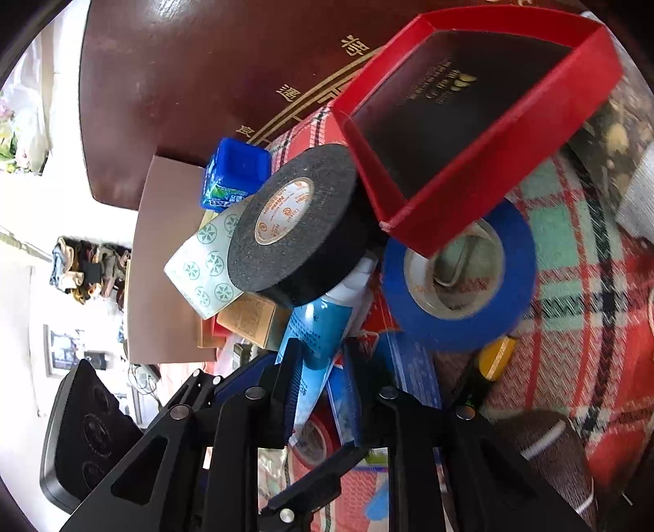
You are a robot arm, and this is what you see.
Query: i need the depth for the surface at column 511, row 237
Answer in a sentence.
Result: The camera sees the surface at column 511, row 237 at a depth of 6.4 centimetres.
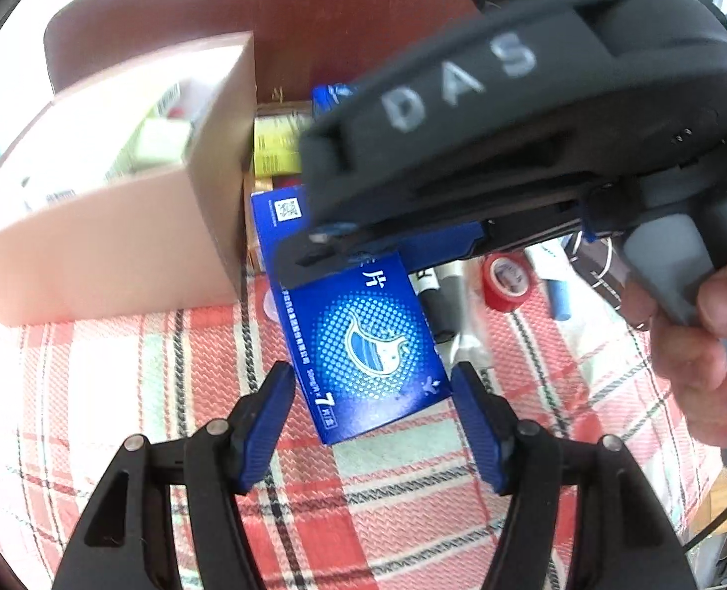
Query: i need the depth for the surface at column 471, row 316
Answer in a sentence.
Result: The camera sees the surface at column 471, row 316 at a depth of 21.4 centimetres.
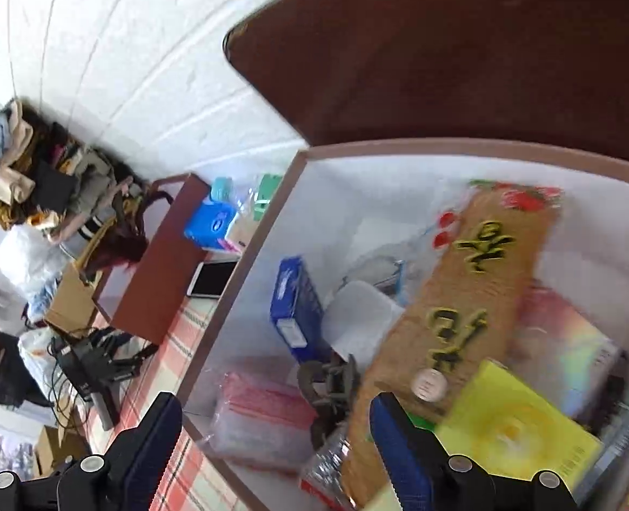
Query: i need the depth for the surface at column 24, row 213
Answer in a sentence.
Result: The camera sees the surface at column 24, row 213 at a depth of 48.0 centimetres.
